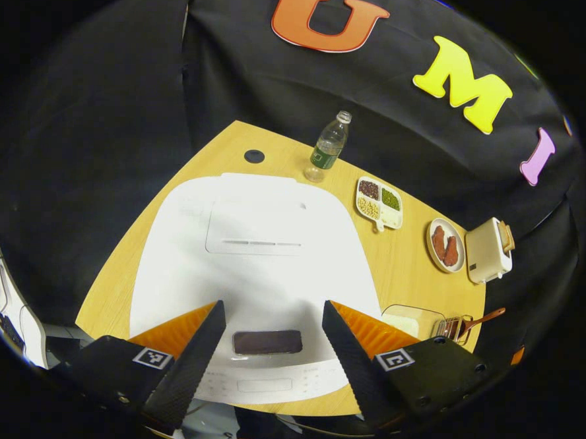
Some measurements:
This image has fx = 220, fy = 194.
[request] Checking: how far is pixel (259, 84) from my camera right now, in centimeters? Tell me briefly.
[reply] The z-distance from the camera to pixel (259, 84) is 51.2 centimeters.
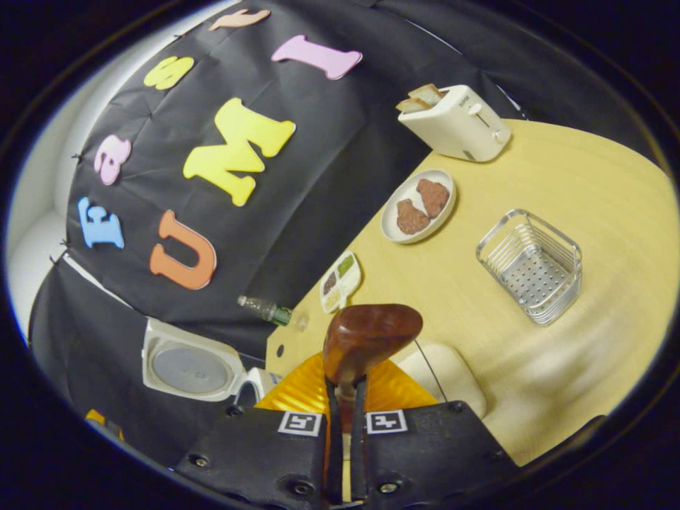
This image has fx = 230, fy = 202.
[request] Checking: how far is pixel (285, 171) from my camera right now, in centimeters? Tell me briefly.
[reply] The z-distance from the camera to pixel (285, 171) is 67.5 centimeters.
